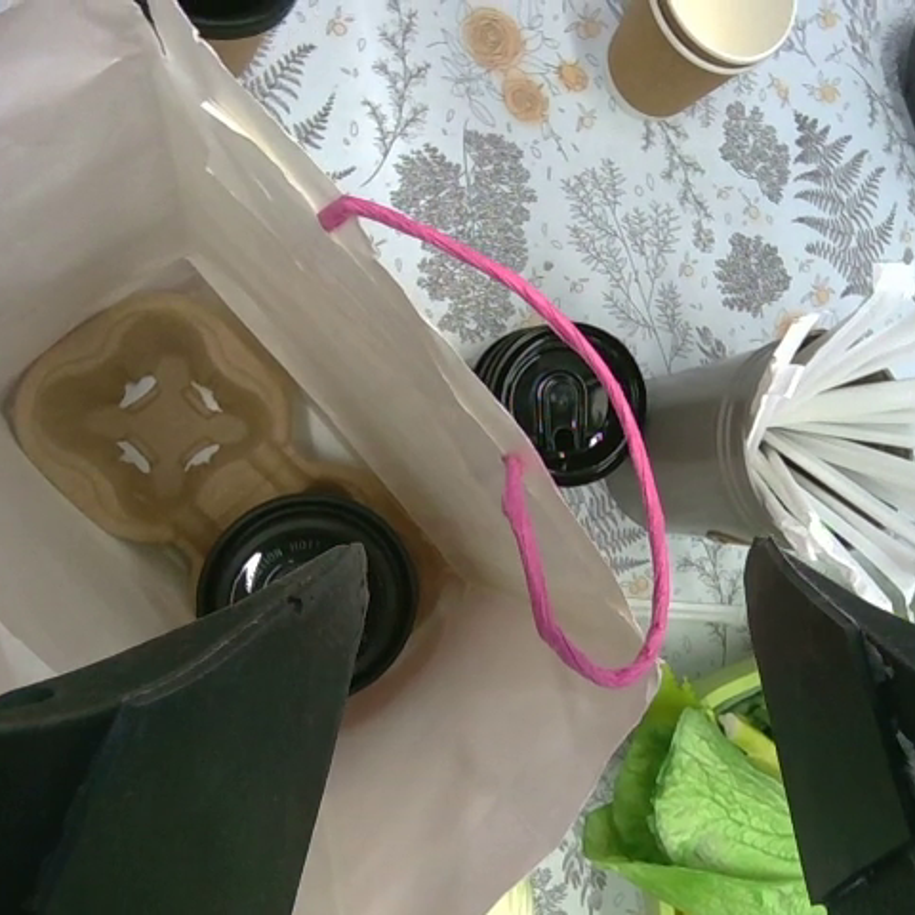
If the gripper were to line up with the pulp carrier, would it shift left or right? Return JSON.
Answer: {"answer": "left"}
what's the forward distance to the pulp carrier from the fingertips along the gripper's axis
I need it in cm. Return JSON.
Answer: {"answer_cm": 17.6}
